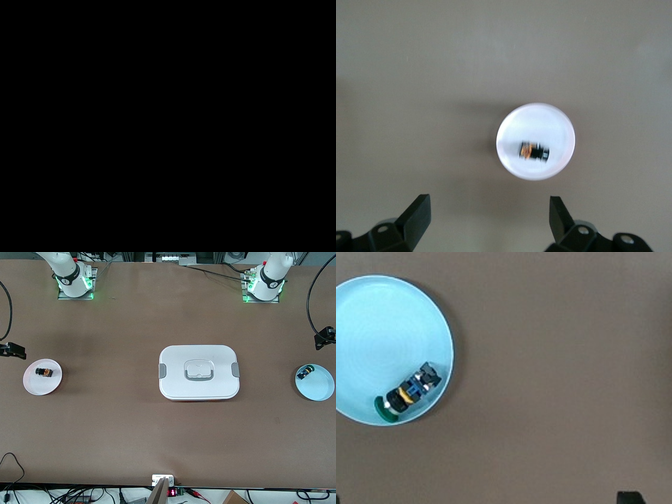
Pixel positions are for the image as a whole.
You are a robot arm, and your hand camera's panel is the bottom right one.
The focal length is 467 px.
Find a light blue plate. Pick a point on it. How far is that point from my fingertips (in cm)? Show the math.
Where the fingertips would meet: at (482, 501), depth ~ 16.4 cm
Light blue plate: at (358, 345), depth ~ 58.3 cm
Forward = object depth - fingertip depth = 58.3 - 16.4 = 41.9 cm
Right of the fingertips ~ -18.2 cm
Down from the fingertips ~ -3.8 cm
Distance = sqrt(forward**2 + right**2 + down**2) = sqrt(41.9**2 + (-18.2)**2 + (-3.8)**2) = 45.8 cm
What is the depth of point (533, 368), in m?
0.562
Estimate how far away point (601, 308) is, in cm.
54.5
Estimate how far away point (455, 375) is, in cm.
57.4
